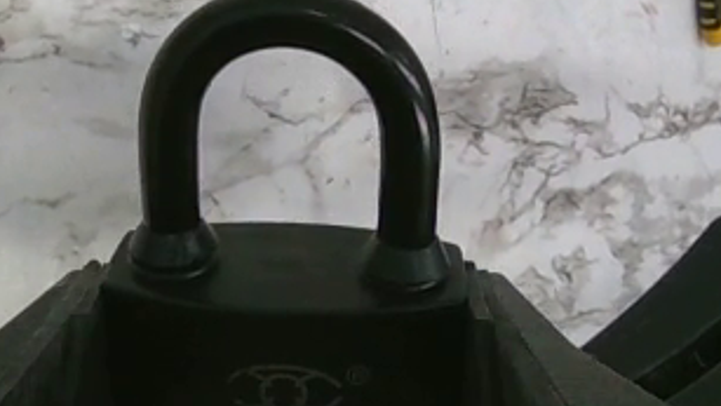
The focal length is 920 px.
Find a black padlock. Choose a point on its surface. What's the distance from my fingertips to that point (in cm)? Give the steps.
Where the fingertips would meet: pixel (290, 297), depth ≈ 14.9 cm
Black padlock: pixel (290, 357), depth ≈ 12.4 cm
Ahead = object depth - fingertip depth = 12.4 - 14.9 = -2.5 cm
Right of the fingertips ≈ 0.1 cm
Down from the fingertips ≈ 0.5 cm
Straight-line distance = sqrt(ahead^2 + right^2 + down^2) = sqrt((-2.5)^2 + 0.1^2 + 0.5^2) = 2.6 cm
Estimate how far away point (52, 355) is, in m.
0.107
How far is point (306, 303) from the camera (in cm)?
12.5
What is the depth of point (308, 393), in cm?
12.5
